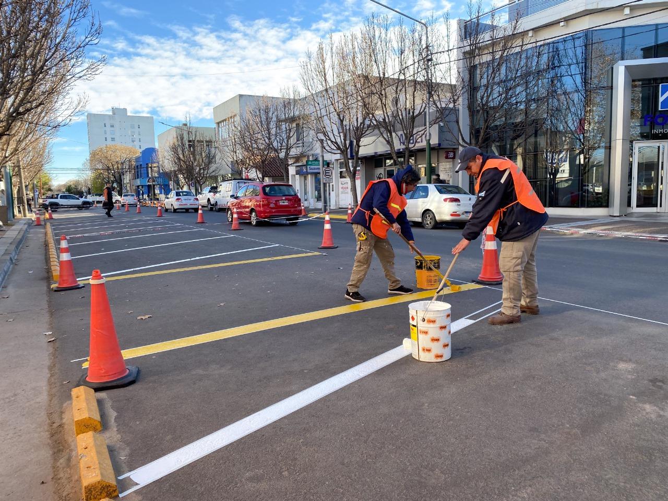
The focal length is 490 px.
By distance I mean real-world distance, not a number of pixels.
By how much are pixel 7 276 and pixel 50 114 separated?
15118mm

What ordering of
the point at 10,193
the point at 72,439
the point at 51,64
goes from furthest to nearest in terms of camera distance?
the point at 10,193 > the point at 51,64 > the point at 72,439

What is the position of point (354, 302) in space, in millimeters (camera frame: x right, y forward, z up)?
(268, 6410, -683)

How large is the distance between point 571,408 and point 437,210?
1340 cm

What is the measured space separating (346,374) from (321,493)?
4.98 ft

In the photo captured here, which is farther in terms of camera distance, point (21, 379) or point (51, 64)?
point (51, 64)

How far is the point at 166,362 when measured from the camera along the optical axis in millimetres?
4484

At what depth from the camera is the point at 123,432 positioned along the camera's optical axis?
3.22 metres

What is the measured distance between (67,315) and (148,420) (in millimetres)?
3707

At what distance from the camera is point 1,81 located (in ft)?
39.5

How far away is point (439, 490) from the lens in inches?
98.3

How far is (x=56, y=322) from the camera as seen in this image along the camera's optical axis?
6.04 m

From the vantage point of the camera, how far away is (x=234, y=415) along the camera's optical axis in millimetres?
3383

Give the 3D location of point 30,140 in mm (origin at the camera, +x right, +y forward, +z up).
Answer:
(-18778, 30422, 6786)

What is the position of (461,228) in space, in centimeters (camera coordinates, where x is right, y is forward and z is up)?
(439, 1695, 75)

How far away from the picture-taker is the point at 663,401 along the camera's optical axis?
11.1ft

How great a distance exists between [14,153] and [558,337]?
25.3 m

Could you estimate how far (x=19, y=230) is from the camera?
19.9 m

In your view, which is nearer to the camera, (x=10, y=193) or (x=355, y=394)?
(x=355, y=394)

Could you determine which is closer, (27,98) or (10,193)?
(27,98)

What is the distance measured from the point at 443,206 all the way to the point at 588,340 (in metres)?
11.8

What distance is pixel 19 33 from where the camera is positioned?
10859 millimetres

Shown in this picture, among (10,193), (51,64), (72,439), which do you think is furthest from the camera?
(10,193)
